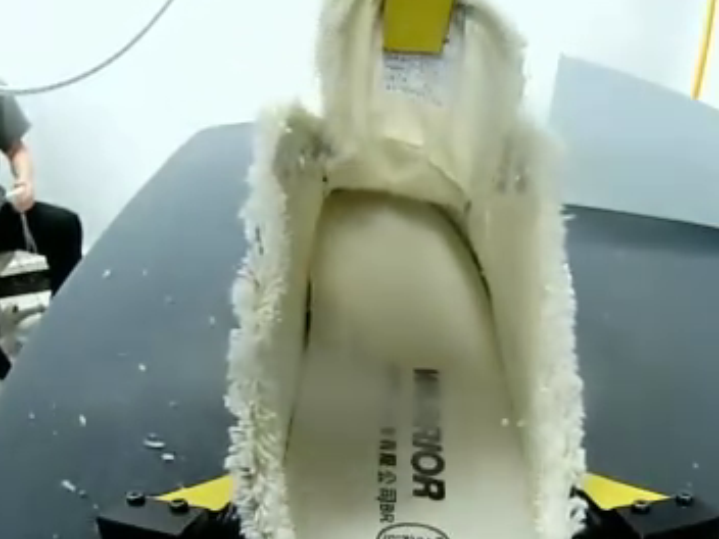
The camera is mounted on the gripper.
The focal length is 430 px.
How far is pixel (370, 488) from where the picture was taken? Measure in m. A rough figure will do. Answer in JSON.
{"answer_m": 0.09}

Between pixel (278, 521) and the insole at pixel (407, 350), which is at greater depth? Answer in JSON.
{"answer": "insole at pixel (407, 350)"}

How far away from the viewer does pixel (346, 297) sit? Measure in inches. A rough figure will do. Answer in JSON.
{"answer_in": 6}

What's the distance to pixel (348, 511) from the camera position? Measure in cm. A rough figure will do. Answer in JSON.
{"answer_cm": 9}

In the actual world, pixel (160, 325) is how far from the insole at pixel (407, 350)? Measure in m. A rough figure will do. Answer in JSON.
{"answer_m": 0.13}

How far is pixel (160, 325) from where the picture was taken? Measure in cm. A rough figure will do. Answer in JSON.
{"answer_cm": 20}

